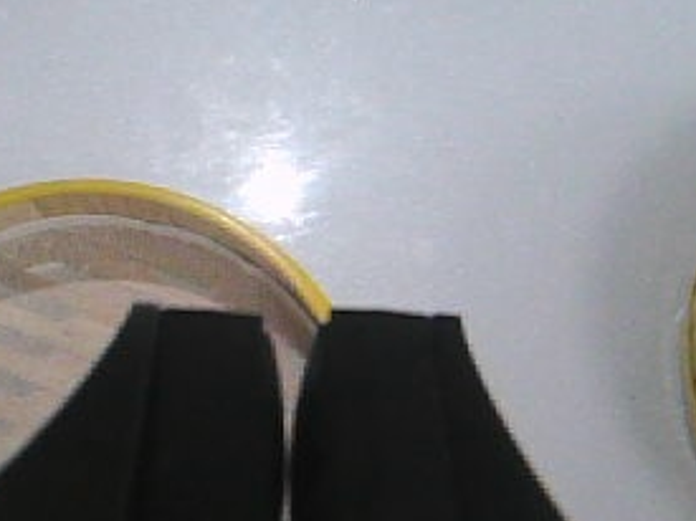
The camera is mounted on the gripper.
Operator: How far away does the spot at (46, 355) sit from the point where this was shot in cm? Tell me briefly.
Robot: Maybe 47.5 cm.
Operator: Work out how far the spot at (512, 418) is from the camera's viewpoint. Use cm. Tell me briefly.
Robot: The spot at (512, 418) sits about 48.2 cm away.
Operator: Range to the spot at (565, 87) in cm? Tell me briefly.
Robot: I'd say 53.8 cm.
